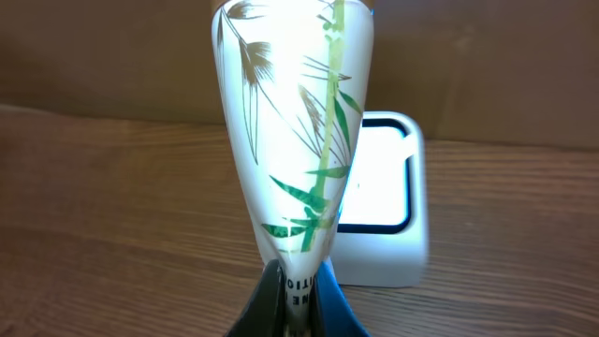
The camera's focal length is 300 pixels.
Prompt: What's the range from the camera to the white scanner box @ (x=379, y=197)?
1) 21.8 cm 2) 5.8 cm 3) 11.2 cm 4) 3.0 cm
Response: 1) 21.8 cm

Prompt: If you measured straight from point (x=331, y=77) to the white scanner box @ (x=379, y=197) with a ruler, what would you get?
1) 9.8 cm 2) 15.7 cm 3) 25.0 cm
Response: 2) 15.7 cm

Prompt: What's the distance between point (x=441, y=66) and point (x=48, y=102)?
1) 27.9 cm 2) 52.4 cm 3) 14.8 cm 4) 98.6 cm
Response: 2) 52.4 cm

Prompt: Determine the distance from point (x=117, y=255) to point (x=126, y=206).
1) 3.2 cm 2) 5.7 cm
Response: 2) 5.7 cm

